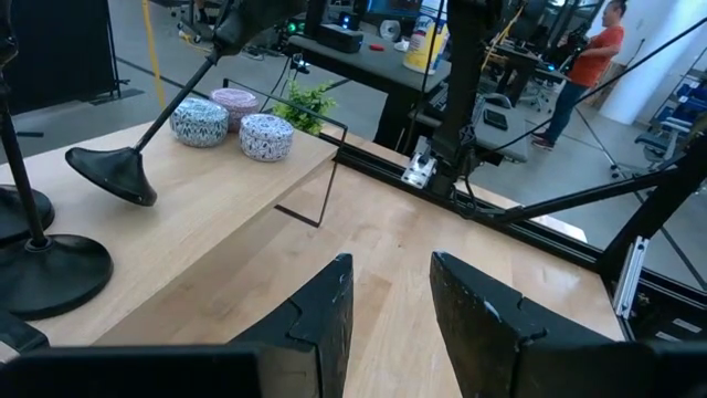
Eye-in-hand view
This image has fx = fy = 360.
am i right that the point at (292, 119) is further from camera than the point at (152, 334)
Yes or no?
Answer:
Yes.
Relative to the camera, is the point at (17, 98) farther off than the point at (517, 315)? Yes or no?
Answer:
Yes.
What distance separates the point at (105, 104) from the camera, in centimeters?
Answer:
248.0 centimeters.
